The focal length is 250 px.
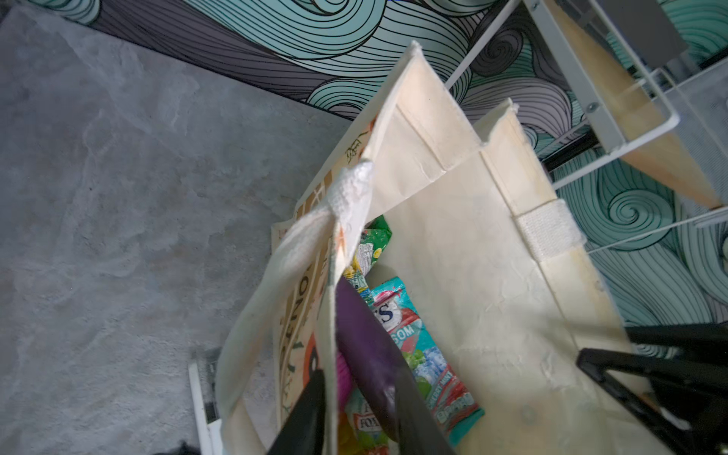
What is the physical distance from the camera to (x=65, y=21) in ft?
1.204

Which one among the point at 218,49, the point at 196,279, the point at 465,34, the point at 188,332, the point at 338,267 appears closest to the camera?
the point at 338,267

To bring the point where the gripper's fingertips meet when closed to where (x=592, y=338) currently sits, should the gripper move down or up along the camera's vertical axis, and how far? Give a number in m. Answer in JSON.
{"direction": "down", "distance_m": 0.029}

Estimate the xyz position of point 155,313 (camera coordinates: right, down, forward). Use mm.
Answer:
(-233, 86, 291)

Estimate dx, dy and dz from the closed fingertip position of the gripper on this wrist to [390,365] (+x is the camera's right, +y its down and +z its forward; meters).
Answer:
(0.029, 0.061, 0.136)

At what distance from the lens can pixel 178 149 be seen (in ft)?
1.222

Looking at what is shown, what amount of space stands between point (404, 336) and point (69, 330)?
34.4 centimetres

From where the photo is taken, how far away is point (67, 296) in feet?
0.868

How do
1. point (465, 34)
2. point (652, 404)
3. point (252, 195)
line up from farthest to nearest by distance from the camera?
point (465, 34)
point (252, 195)
point (652, 404)

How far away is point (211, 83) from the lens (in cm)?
44.0

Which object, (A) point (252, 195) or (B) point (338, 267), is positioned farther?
(A) point (252, 195)

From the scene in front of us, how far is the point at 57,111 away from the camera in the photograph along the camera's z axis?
0.322 meters

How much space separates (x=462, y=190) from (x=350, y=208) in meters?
0.173

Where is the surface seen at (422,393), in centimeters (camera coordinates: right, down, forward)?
(6.7, 15.7, 26.7)

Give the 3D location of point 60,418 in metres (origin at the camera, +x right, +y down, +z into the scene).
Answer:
(-0.275, 0.159, 0.233)

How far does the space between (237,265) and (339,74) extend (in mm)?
399

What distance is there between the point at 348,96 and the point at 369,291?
0.433 meters

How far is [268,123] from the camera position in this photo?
0.463 m

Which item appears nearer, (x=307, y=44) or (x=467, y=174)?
(x=467, y=174)

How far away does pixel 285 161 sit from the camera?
45.0 centimetres

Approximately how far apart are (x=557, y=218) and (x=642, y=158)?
0.091 metres

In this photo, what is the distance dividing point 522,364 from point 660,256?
660 millimetres

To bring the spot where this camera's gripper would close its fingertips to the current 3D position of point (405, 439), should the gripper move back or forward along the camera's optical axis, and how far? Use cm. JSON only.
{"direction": "back", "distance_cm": 2.3}

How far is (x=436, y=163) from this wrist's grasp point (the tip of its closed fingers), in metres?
0.143

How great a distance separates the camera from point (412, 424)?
0.222ft

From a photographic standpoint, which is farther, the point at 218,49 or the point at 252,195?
the point at 218,49

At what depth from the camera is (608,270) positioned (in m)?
0.674
